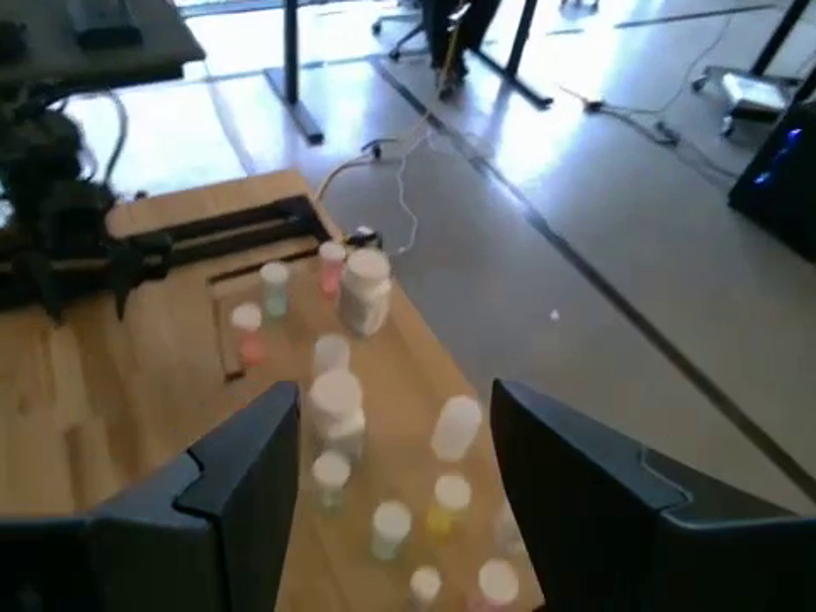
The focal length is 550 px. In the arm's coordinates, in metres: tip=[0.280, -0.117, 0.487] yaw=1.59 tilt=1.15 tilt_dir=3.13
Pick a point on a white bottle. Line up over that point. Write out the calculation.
White bottle: at (366, 277)
Where the gripper would land: below the picture
Error right in the picture ~ 0.018 m
Error up in the picture ~ 0.326 m
Picture right, in the arm's axes = (cos(yaw), sin(yaw)) = (cos(1.59), sin(1.59)) = (-0.019, 1.000)
Picture up, in the arm's axes = (-sin(yaw), cos(yaw)) = (-1.000, -0.019)
Move = error right * picture right + error up * picture up = 0.018 * (-0.019, 1.000) + 0.326 * (-1.000, -0.019) = (-0.326, 0.012) m
New position = tip + move = (0.280, -0.117) + (-0.326, 0.012) = (-0.046, -0.105) m
Distance to move = sqrt((-0.326)**2 + 0.012**2) = 0.326 m
Lined up already (within 0.02 m)? 0.326 >= 0.02, so no
